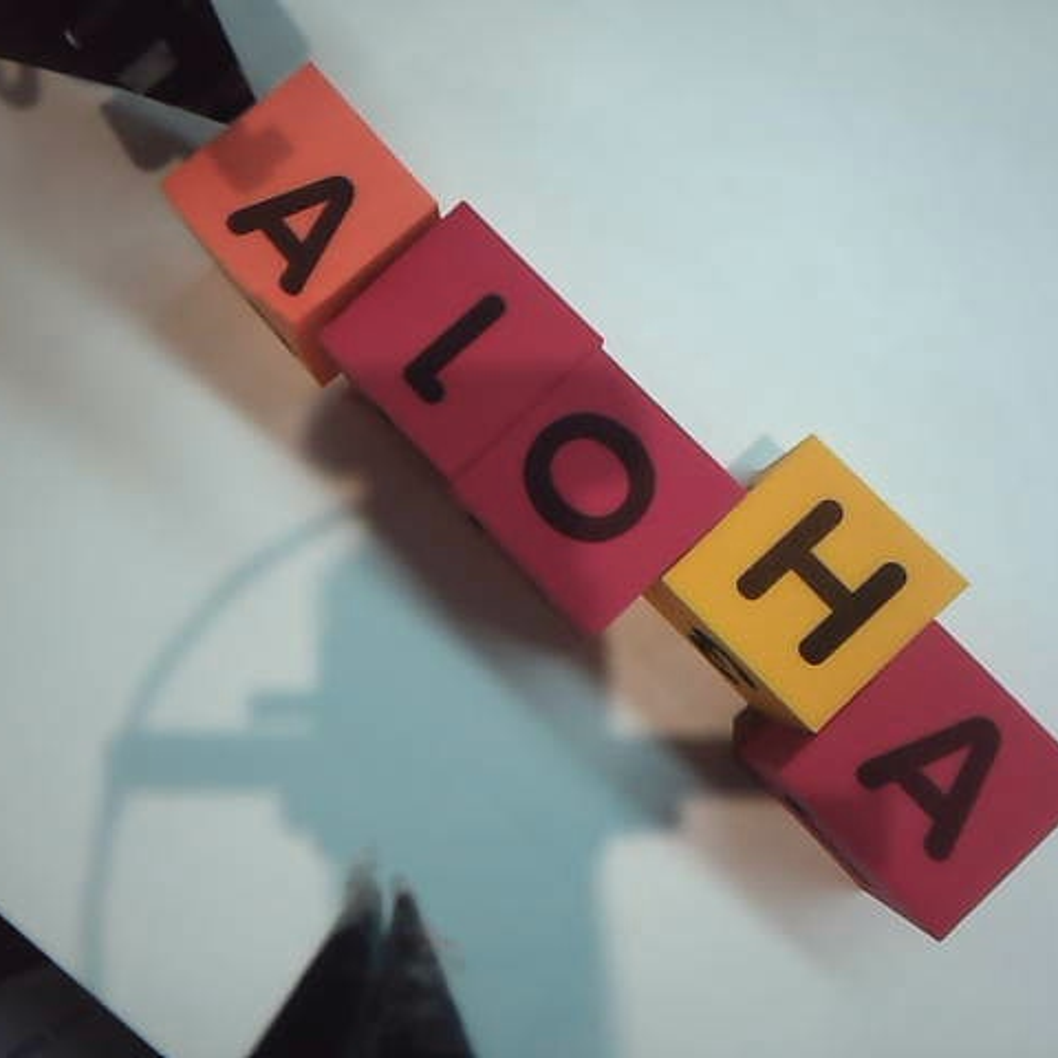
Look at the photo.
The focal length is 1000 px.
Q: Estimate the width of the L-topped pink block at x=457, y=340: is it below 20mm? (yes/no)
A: no
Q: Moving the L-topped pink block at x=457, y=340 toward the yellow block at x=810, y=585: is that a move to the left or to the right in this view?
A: right
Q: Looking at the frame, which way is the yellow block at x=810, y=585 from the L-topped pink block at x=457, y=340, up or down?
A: down
